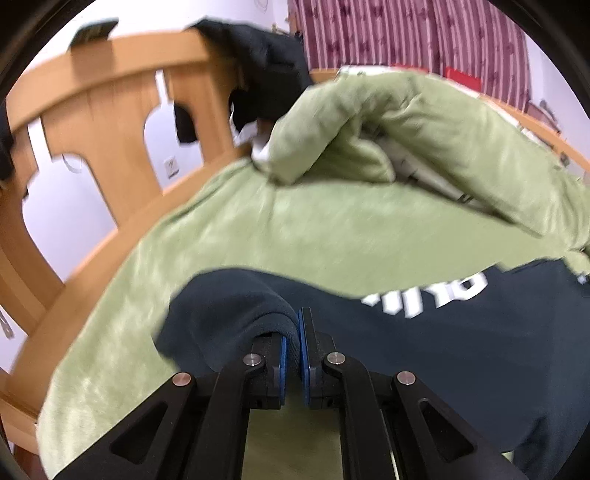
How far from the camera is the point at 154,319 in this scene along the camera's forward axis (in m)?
0.233

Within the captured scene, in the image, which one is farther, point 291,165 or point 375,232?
point 291,165

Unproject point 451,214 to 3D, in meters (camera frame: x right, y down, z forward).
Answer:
(0.293, -0.078, 0.336)

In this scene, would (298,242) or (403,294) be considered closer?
(403,294)

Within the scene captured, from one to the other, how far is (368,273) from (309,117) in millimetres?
269

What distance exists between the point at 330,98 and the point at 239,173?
10.88 inches

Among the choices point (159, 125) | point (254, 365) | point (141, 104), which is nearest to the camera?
point (254, 365)

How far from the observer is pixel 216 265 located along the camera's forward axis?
29.5cm

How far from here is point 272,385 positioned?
7.2cm

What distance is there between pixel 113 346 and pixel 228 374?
0.809 feet

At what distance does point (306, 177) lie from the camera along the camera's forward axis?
469 millimetres

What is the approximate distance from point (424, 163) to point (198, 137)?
1.566ft

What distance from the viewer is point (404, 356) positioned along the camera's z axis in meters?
0.190

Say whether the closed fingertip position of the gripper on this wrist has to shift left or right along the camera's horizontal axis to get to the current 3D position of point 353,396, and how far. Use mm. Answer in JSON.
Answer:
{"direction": "right", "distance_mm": 20}

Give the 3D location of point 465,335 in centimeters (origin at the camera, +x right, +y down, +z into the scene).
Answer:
(20.1, 9.1, 19.3)

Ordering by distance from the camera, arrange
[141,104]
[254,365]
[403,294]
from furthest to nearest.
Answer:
[141,104] > [403,294] > [254,365]

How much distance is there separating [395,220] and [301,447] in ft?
1.079

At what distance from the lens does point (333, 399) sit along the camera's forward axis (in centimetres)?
6.8

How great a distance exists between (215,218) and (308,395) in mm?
360

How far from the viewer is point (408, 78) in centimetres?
28.8

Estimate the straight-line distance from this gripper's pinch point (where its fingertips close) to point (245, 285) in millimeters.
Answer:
39

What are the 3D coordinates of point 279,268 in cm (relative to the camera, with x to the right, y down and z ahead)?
(-1.5, 1.5, 28.1)

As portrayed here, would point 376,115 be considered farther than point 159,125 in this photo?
No

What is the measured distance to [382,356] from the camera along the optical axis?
19.1cm

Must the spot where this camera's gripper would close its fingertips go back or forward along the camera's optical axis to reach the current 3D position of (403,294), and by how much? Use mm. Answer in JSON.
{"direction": "forward", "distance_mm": 92}

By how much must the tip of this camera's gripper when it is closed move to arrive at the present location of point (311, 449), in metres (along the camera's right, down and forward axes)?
(0.016, 0.118, 0.002)

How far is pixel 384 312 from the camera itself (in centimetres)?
21.9
